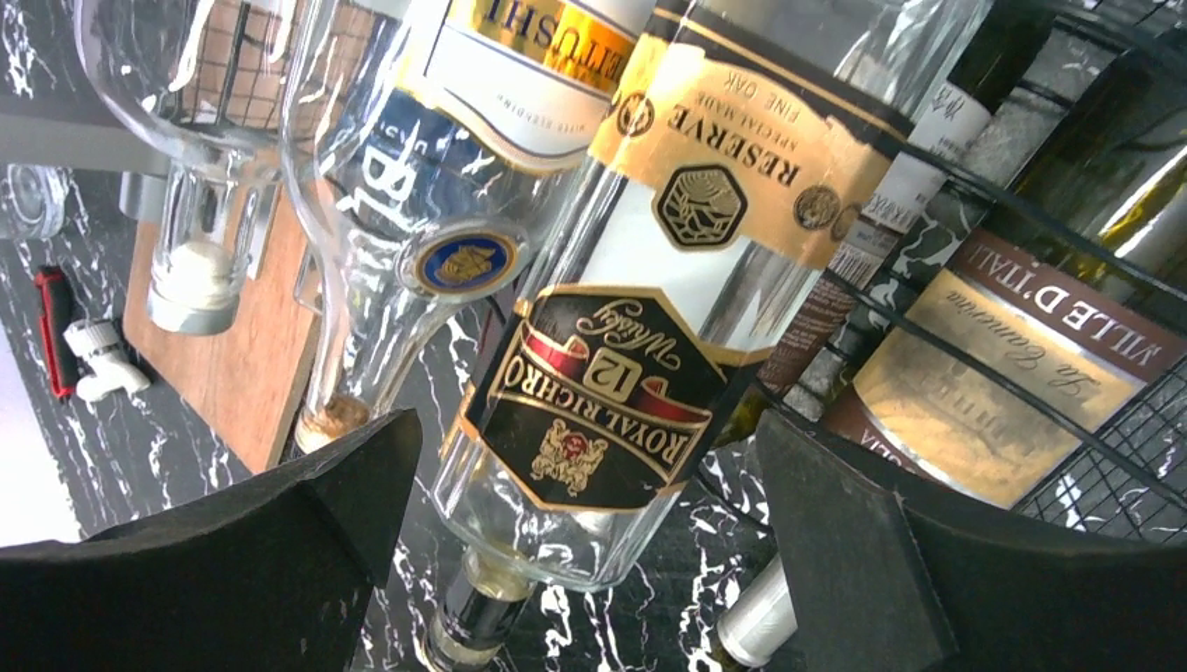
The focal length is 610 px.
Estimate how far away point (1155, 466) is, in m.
0.243
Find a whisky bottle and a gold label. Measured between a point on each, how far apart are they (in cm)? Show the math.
Whisky bottle: pixel (727, 178), depth ≈ 13.1 cm
Gold label: pixel (722, 132), depth ≈ 12.8 cm
Difference across the image ≈ 0.9 cm
Depth difference = 13.1 − 12.8 = 0.3 cm
Total distance = √(difference across the image² + depth difference²) = √(0.9² + 0.3²) = 0.9 cm
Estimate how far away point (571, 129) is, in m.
0.158
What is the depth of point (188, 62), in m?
0.193
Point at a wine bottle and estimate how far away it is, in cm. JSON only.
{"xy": [1065, 322], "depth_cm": 17.9}
